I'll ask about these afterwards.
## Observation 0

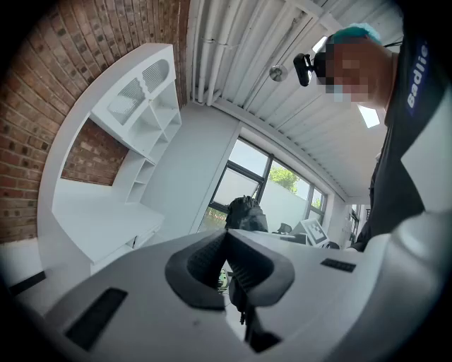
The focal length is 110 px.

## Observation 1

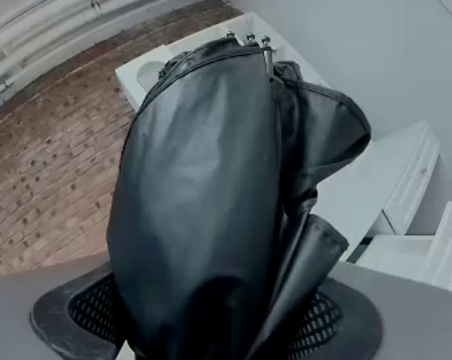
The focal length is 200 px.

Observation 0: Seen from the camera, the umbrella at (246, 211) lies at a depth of twenty centimetres.
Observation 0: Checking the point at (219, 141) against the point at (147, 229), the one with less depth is the point at (147, 229).
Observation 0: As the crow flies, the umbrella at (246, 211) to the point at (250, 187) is two hundred ten centimetres.
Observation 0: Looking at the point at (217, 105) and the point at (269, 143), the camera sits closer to the point at (217, 105).
